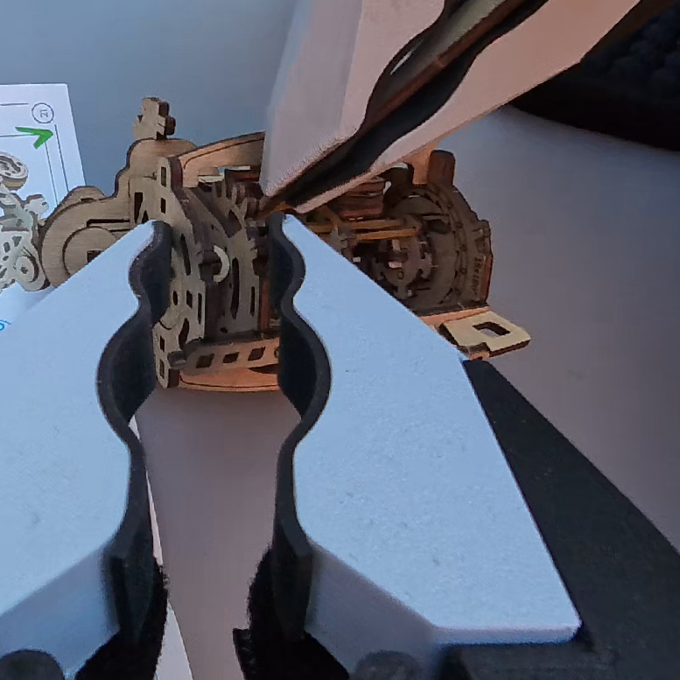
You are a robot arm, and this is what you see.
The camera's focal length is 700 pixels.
Depth-wise, of the wooden gear model located at x=238, y=290 and the black cushion located at x=658, y=76, the nearer is the wooden gear model.
The camera depth at the surface at x=42, y=557 is 67 millimeters.
The distance between the lens and the surface at x=669, y=38 is 329 millimeters.
The camera is separated from the surface at x=662, y=185 by 340 millimeters.
